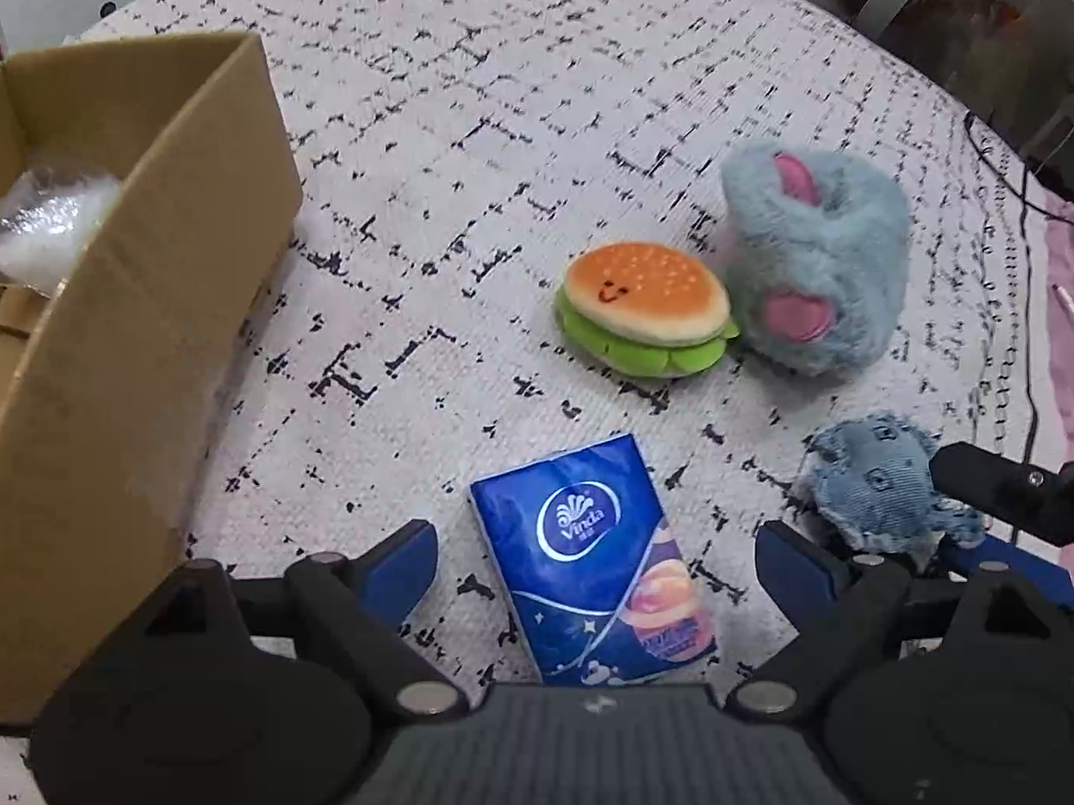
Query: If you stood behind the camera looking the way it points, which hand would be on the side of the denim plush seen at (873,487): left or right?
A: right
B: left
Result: A
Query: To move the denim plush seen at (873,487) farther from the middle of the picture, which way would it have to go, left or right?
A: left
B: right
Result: B
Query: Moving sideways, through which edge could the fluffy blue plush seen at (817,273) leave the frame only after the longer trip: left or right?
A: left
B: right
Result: A
